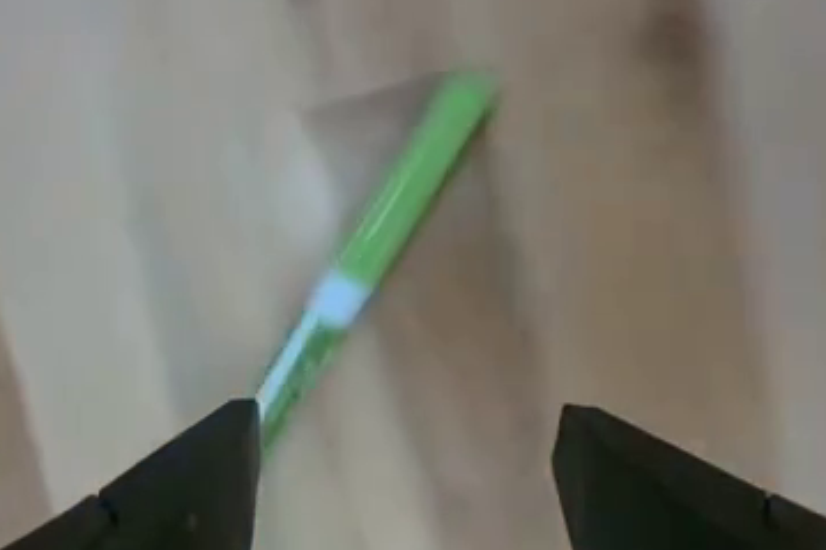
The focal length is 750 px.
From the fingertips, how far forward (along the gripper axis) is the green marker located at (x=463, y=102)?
The green marker located at (x=463, y=102) is 6 centimetres ahead.
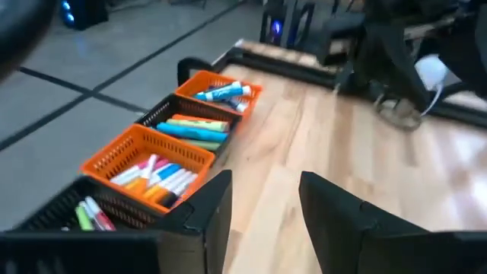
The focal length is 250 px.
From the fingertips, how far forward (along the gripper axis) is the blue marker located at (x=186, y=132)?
The blue marker located at (x=186, y=132) is 31 centimetres ahead.
